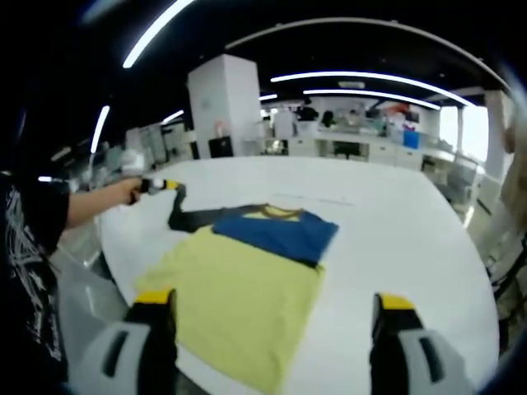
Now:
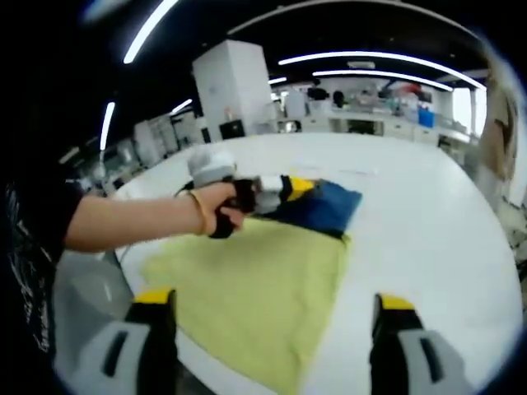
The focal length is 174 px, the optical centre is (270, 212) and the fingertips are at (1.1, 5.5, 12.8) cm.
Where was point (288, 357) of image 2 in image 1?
[270, 364]
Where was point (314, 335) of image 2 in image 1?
[291, 348]
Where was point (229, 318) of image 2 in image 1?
[216, 329]
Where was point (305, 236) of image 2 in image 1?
[283, 264]
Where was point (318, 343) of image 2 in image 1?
[294, 355]
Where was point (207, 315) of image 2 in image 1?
[197, 326]
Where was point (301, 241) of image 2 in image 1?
[280, 268]
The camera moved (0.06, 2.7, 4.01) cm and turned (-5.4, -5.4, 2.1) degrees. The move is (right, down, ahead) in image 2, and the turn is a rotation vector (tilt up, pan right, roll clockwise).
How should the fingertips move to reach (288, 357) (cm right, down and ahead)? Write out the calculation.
In image 1: (270, 364)
Lens distortion: too large to triangulate
Depth ≈ 13.4 cm
Right of the camera ≈ 1.9 cm
Down from the camera ≈ 15.3 cm
From the fingertips = (right, down, depth) − fingertips = (1.9, 15.3, 13.4) − (1.1, 5.5, 12.8) = (0.8, 9.8, 0.6) cm
Is that point where the fingertips would close? no
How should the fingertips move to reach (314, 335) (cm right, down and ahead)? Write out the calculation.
In image 1: (291, 348)
Lens distortion: too large to triangulate
Depth ≈ 15.0 cm
Right of the camera ≈ 4.8 cm
Down from the camera ≈ 13.4 cm
From the fingertips = (right, down, depth) − fingertips = (4.8, 13.4, 15.0) − (1.1, 5.5, 12.8) = (3.7, 7.9, 2.2) cm
Is that point where the fingertips would close? no
